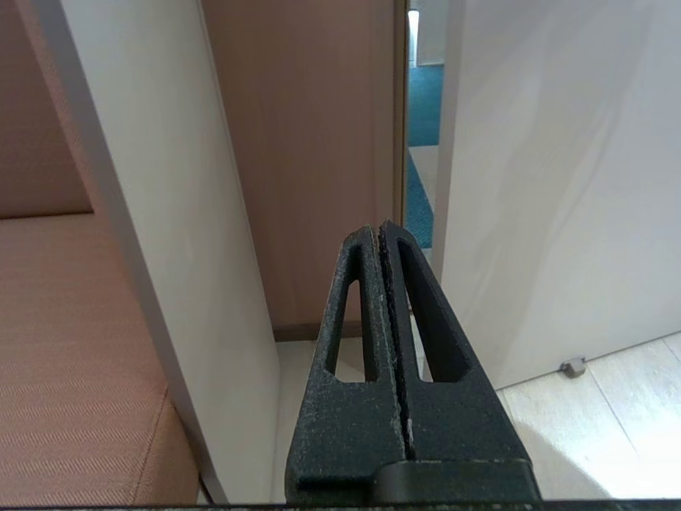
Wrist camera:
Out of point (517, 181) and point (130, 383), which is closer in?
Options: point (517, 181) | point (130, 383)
point (130, 383)
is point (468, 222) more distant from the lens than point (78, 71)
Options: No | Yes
Yes
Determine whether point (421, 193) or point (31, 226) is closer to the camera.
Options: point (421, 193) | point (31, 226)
point (31, 226)
